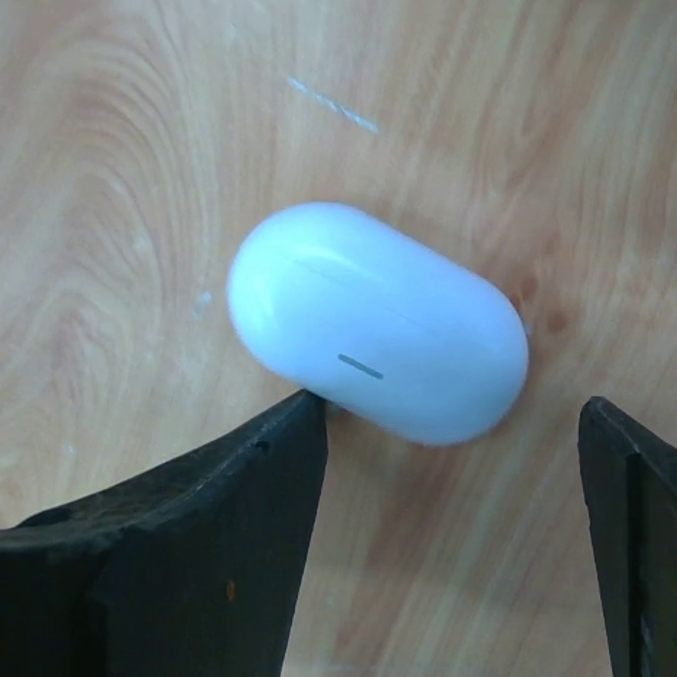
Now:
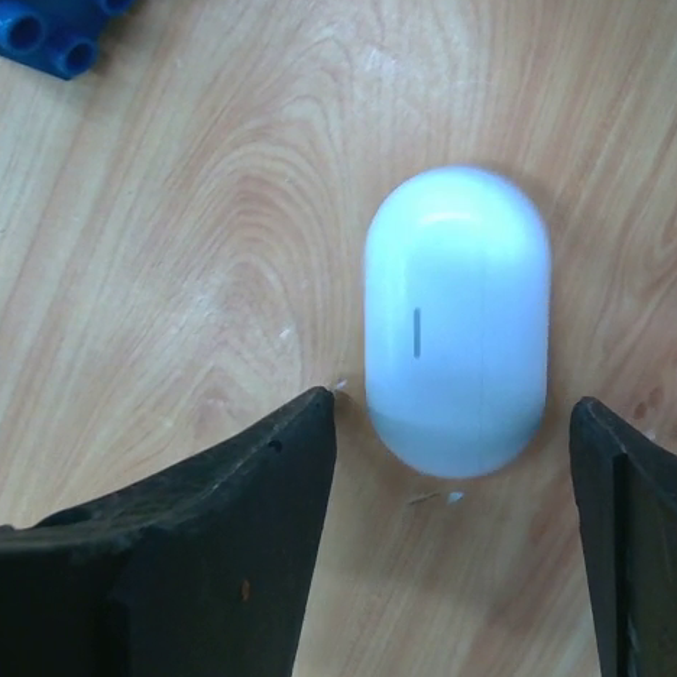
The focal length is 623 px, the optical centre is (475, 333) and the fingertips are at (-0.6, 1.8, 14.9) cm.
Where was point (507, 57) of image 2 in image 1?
out of view
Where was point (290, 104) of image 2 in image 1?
out of view
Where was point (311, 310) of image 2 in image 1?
[166, 221]
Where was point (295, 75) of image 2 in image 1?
out of view
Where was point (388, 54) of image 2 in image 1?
out of view
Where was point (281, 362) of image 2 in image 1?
[138, 277]
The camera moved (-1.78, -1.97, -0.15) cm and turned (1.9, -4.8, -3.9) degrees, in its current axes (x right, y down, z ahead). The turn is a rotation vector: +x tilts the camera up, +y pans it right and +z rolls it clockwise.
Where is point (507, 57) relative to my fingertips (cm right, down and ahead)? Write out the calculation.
Same point in image 1: out of view, so can't triangulate
Depth by eye ≈ 14.1 cm
Right of the camera = (x − centre x) × depth / focal length = (507 − 475) × 14.1 / 623 = 0.7 cm
Down from the camera = (y − centre y) × depth / focal length = (57 − 333) × 14.1 / 623 = -6.2 cm
Offset = (right, down, depth) − fingertips = (0.7, -6.2, 14.1) − (-0.6, 1.8, 14.9) = (1.3, -8.0, -0.8) cm
Between the fingers? no
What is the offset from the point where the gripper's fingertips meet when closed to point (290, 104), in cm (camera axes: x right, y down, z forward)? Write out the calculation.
Same point in image 1: out of view, so can't triangulate
Depth by eye ≈ 14.3 cm
Right of the camera = (x − centre x) × depth / focal length = (290 − 475) × 14.3 / 623 = -4.2 cm
Down from the camera = (y − centre y) × depth / focal length = (104 − 333) × 14.3 / 623 = -5.3 cm
Offset = (right, down, depth) − fingertips = (-4.2, -5.3, 14.3) − (-0.6, 1.8, 14.9) = (-3.6, -7.1, -0.6) cm
Between the fingers? no
